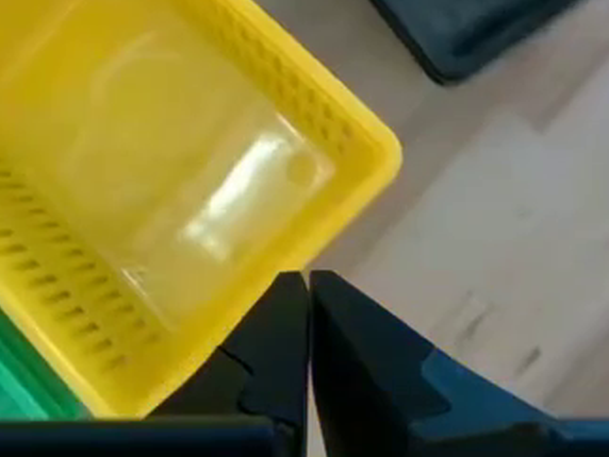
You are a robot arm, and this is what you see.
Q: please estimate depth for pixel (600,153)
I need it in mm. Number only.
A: 275
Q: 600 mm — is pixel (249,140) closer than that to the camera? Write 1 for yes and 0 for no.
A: 1
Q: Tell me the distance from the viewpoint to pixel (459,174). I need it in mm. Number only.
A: 280
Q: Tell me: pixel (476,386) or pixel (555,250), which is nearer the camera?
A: pixel (476,386)
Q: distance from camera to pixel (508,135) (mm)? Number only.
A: 278
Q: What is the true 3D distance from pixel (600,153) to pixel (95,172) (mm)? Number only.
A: 220
